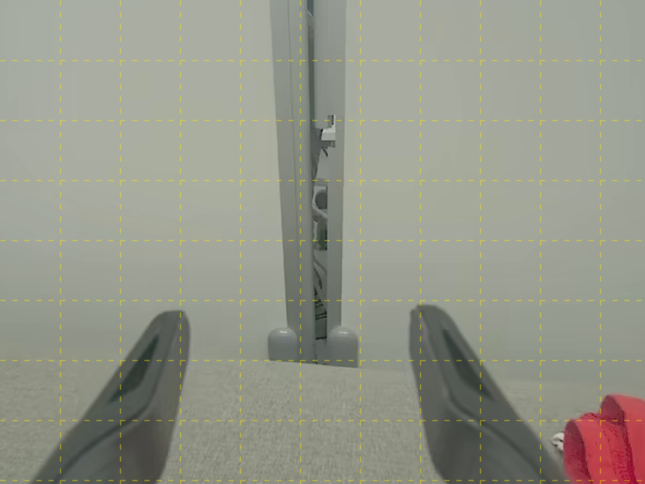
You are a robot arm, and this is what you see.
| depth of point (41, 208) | 0.650 m |
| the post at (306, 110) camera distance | 0.590 m |
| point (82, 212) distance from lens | 0.646 m |
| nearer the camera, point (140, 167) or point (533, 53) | Point (533, 53) |
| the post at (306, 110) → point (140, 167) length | 0.200 m |
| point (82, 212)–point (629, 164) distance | 0.590 m |
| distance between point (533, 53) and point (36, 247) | 0.597 m |
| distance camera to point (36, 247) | 0.669 m |
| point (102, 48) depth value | 0.583 m |
